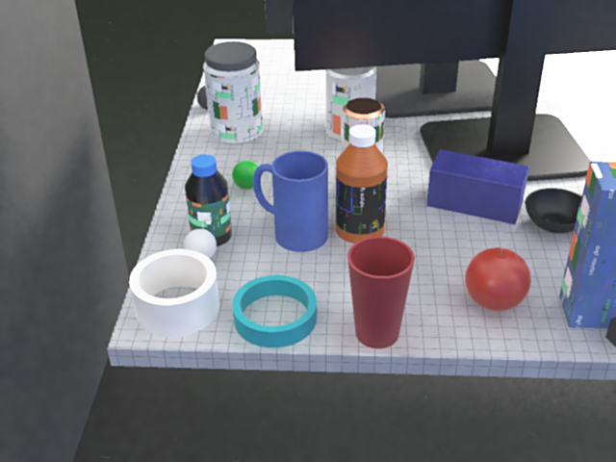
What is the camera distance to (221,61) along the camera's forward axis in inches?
44.73

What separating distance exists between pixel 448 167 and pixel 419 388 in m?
0.743

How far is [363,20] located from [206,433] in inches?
35.51

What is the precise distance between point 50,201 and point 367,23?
2.191ft

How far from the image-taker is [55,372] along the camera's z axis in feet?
4.719

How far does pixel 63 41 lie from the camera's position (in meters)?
1.445

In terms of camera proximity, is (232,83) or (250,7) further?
(250,7)

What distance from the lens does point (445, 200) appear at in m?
1.063

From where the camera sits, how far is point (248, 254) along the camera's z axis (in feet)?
3.296

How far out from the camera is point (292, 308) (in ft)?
3.035

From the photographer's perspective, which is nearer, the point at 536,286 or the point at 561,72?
the point at 536,286

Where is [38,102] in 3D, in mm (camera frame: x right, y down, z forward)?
(-444, -212, 1340)

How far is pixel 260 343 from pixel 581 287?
34.6cm

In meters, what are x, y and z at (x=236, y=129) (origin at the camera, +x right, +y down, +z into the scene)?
(-0.105, -0.149, 1.192)

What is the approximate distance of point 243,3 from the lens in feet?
10.981

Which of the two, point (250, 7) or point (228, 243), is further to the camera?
point (250, 7)

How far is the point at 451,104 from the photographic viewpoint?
4.206 feet
